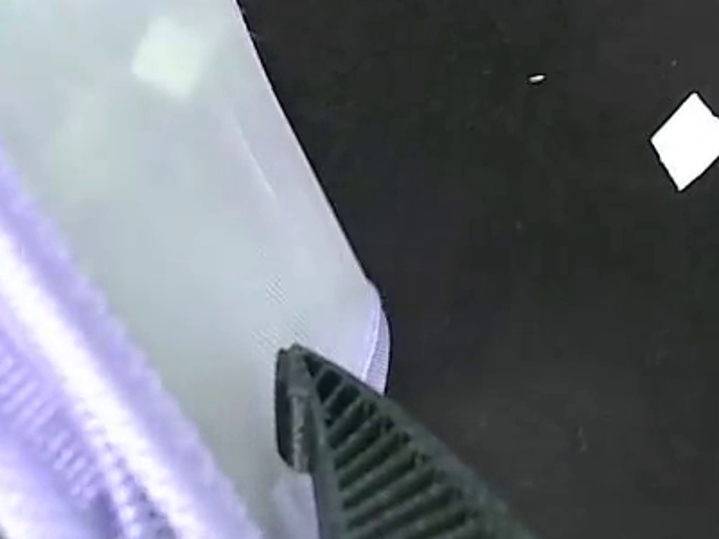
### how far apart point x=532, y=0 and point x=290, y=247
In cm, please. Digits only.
11.7

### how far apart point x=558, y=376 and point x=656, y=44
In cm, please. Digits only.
11.4

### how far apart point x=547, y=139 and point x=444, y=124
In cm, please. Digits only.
3.4

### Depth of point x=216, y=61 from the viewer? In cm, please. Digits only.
23.4

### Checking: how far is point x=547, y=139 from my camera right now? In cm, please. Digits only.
27.5

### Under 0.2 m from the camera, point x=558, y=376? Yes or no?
no

